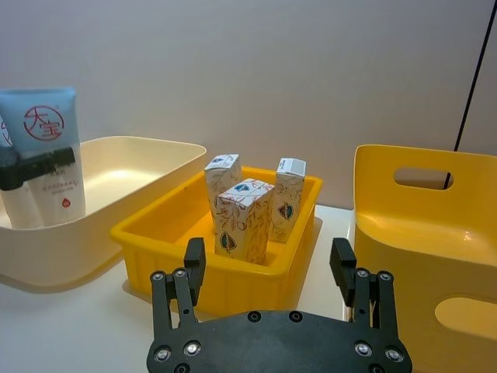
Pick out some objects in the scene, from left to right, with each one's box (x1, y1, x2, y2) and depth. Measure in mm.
cream plastic bin: [0, 136, 206, 291], 625 mm
yellow plastic bin: [111, 167, 322, 315], 359 mm
small white box: [204, 154, 242, 221], 378 mm
small white box: [215, 179, 274, 264], 293 mm
small white box: [269, 159, 306, 242], 370 mm
yellow plastic bin: [354, 145, 497, 373], 419 mm

